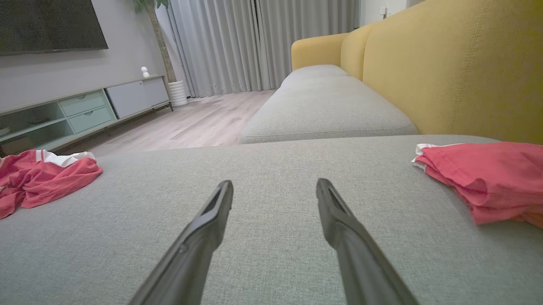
When point (439,41) and point (363,72) are compared by distance to the camera, the closer is point (439,41).
The camera sees point (336,60) at a depth of 247.4 cm.
From the viewpoint, point (116,31) is farther than point (457,29) by approximately 201.7 cm.
The vector from point (457,29) to point (286,112) has a length of 48.1 cm.
The distance between the lens and point (286,112) is 72.8 cm.
The range from the camera to point (316,153) is 38.0 cm.
